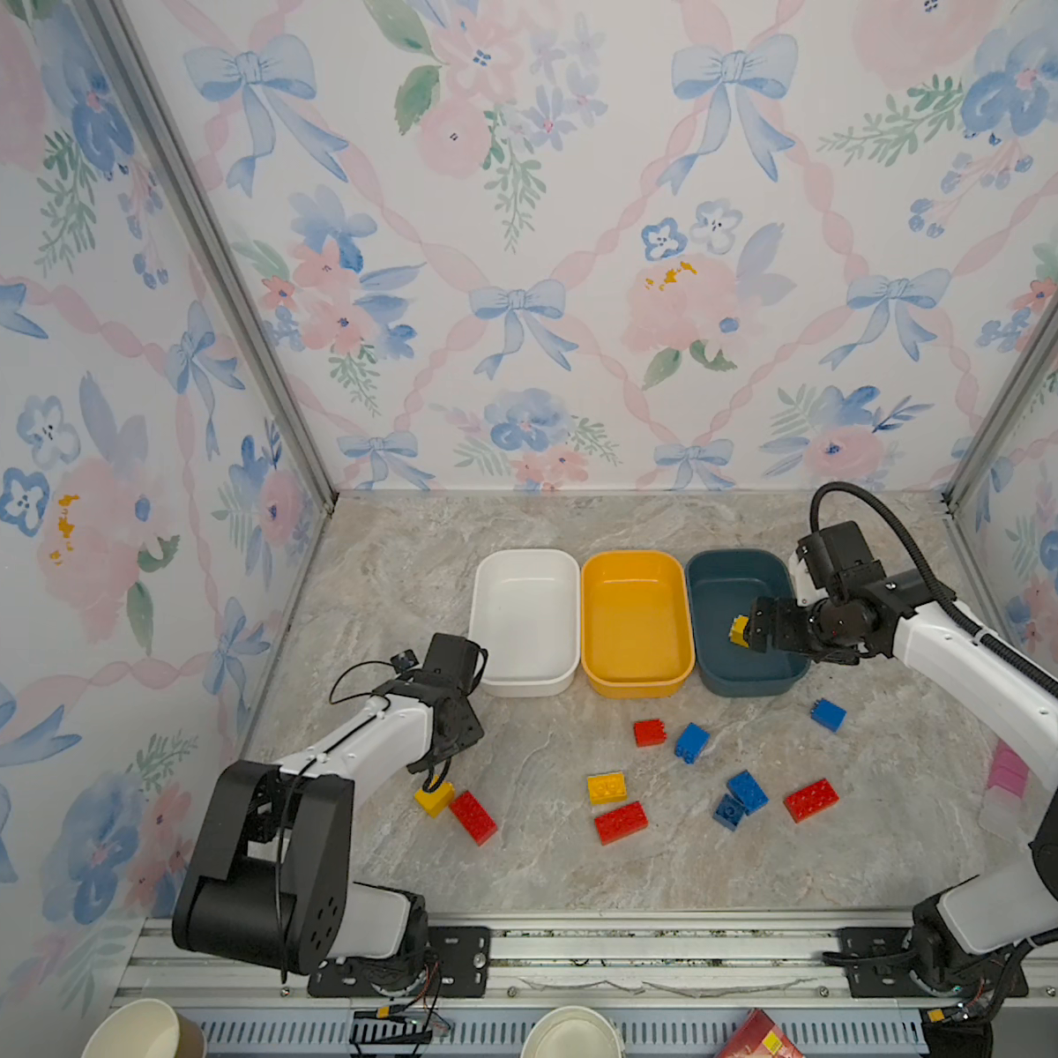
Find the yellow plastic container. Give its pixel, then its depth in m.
(637, 612), 1.064 m
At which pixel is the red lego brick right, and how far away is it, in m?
(821, 796), 0.862 m
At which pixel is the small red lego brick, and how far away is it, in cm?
(648, 733), 93.7 cm
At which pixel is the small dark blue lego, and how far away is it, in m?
(730, 812), 0.851 m
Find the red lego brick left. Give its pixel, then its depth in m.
(471, 814), 0.845 m
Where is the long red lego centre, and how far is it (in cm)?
(613, 827), 83.9 cm
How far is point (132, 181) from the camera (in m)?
0.768
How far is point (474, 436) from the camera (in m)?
1.169
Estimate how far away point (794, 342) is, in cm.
103.4
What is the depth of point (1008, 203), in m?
0.870
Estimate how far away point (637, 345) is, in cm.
102.9
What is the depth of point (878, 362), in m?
1.051
